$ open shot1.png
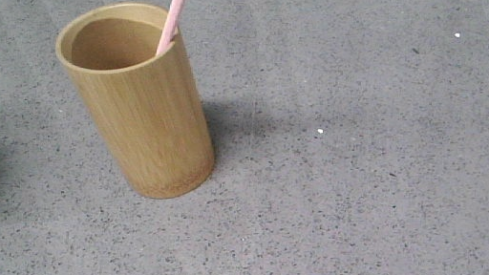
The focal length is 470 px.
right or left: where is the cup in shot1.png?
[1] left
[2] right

1

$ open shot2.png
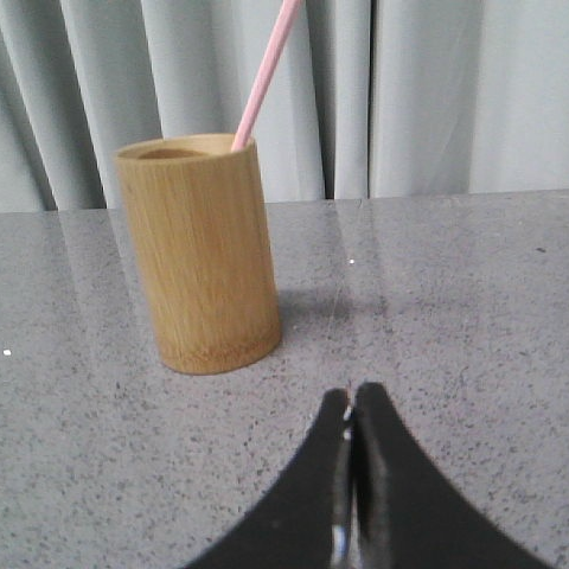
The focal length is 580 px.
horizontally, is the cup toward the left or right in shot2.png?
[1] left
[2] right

1

